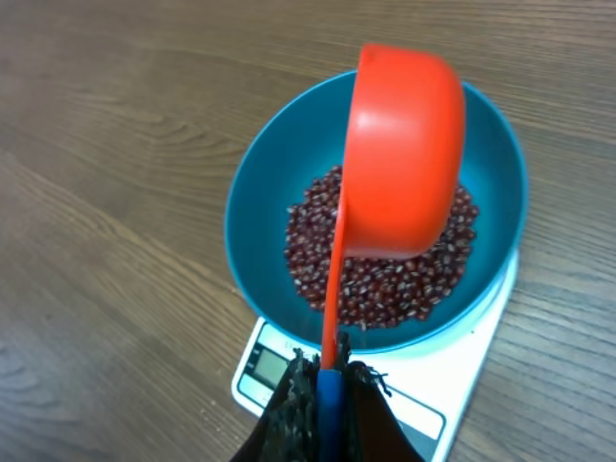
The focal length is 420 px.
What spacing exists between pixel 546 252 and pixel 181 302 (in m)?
0.292

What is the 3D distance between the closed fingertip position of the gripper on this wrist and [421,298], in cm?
16.0

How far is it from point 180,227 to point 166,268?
40mm

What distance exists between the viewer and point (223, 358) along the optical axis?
335mm

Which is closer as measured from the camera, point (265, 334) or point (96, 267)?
point (265, 334)

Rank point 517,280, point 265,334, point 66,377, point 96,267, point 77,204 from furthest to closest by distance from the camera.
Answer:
1. point 77,204
2. point 96,267
3. point 66,377
4. point 265,334
5. point 517,280

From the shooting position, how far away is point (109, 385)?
370 mm

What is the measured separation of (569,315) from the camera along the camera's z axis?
0.815 feet

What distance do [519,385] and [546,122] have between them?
0.624 ft

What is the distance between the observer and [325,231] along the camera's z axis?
27.4 cm

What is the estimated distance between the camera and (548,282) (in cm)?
25.9

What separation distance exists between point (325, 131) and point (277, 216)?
0.215 ft

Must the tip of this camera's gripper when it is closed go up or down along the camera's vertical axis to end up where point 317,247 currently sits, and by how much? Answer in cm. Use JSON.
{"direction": "up", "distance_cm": 2.4}

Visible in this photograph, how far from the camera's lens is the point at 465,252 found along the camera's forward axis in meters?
0.246

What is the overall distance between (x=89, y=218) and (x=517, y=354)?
1.398 feet

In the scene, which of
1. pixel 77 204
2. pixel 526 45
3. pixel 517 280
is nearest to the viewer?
pixel 517 280

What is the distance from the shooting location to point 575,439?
226mm

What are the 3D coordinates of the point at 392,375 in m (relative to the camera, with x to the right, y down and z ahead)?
(0.053, 0.091, 0.258)

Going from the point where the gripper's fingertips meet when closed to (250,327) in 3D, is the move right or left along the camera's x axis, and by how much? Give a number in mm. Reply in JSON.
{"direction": "left", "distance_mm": 52}

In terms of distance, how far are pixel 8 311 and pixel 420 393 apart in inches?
17.02

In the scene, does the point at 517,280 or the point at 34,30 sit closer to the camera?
the point at 517,280

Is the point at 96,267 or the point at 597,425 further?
the point at 96,267

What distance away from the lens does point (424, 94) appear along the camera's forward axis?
0.103 m

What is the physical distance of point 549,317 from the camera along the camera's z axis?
9.94 inches

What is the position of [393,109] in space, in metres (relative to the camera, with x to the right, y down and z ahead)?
(0.021, -0.030, 0.101)

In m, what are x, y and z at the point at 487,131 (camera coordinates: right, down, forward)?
(0.098, -0.054, 0.220)

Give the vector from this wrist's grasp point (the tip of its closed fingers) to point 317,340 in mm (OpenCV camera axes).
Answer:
(-2, 21, 117)
